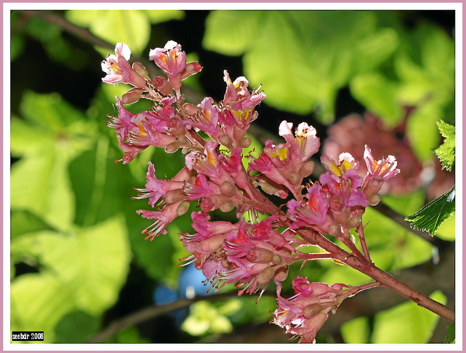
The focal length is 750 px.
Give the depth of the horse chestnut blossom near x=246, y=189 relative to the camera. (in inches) 13.1 inches.
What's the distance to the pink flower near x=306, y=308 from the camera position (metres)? 0.330 metres.
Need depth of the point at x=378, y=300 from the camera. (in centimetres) 46.6 centimetres.
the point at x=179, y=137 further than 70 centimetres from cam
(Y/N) N.
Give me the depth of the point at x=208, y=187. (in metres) 0.329 metres.
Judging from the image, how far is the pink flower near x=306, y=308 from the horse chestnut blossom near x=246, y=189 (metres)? 0.058 metres.
